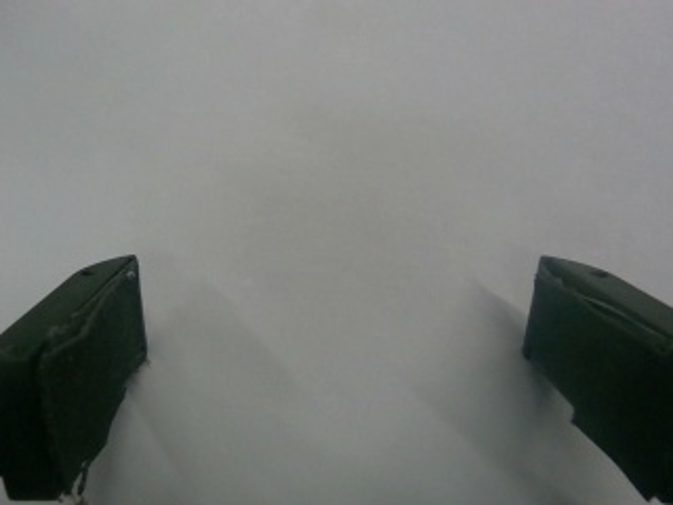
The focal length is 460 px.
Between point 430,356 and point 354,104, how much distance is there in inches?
3.05

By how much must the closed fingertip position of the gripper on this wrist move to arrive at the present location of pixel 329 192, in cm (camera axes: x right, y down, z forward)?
(-0.1, -2.3, 1.8)

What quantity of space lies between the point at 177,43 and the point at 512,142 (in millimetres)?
111

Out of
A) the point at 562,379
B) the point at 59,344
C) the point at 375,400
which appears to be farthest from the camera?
the point at 375,400

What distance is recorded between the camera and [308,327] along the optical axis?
0.376 ft

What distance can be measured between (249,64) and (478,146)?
0.076 meters

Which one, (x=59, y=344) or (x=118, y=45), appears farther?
(x=118, y=45)

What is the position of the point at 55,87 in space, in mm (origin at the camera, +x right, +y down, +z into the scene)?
(-90, -53, 138)

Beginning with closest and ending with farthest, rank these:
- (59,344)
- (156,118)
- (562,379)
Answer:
(59,344), (562,379), (156,118)

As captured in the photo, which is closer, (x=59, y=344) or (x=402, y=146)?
(x=59, y=344)

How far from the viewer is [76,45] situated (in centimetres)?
14.3

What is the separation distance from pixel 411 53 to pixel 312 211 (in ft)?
0.218

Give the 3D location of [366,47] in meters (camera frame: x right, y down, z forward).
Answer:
(0.010, -0.068, 0.152)

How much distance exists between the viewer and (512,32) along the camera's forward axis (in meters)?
0.160

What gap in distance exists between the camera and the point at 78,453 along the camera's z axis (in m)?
0.063

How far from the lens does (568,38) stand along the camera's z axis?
0.159 m

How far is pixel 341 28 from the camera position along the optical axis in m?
0.156

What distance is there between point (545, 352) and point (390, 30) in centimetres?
11.8

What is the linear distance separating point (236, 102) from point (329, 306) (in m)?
0.071

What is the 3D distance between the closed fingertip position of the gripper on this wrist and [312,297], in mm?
9

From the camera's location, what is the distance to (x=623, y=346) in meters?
0.071

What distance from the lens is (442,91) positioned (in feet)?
0.474

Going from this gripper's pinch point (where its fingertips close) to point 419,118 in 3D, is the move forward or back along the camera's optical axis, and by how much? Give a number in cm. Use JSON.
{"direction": "forward", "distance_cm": 2.7}

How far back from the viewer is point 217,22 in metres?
0.153

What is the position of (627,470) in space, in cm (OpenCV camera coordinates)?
(4.3, 3.2, 7.1)

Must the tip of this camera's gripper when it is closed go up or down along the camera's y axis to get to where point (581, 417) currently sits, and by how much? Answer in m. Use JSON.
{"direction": "down", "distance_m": 0.022}

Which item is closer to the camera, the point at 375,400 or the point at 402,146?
the point at 375,400
